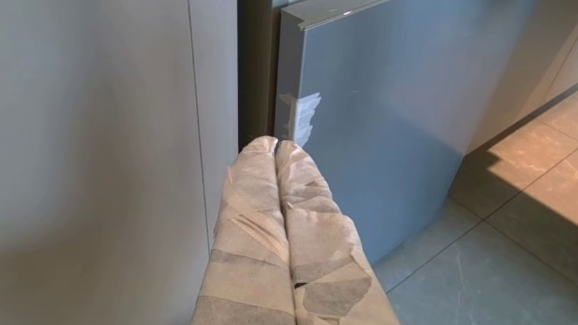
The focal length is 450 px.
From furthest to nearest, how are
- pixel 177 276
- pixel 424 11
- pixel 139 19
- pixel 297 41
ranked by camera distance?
pixel 177 276 → pixel 424 11 → pixel 297 41 → pixel 139 19

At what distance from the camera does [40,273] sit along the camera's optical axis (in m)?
0.585

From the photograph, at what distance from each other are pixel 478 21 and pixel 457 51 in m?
0.058

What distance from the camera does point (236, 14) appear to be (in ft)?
1.893

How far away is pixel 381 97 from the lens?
2.488 feet

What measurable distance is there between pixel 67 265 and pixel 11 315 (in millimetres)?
103

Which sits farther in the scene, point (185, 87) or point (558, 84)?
point (558, 84)

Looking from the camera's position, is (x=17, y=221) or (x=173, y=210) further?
(x=173, y=210)

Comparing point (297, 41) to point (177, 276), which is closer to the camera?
point (297, 41)

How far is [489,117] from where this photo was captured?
1420 millimetres

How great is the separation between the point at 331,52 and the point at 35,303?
53.1cm

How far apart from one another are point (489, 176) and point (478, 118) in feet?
1.720

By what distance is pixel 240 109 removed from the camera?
0.718 meters

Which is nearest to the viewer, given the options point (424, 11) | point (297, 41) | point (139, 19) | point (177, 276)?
point (139, 19)

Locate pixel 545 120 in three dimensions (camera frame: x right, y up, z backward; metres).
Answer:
(0.929, 0.153, -1.839)

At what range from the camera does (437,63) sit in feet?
2.694

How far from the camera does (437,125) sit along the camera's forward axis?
0.980 meters

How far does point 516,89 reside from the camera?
56.68 inches

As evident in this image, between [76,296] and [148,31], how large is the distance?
0.420 metres

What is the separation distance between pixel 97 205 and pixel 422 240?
3.298 ft

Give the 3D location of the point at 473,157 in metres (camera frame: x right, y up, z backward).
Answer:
(0.607, 0.016, -1.643)

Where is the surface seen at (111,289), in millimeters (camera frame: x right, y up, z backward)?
(-288, -204, -707)

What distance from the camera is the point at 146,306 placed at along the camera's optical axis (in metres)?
0.801
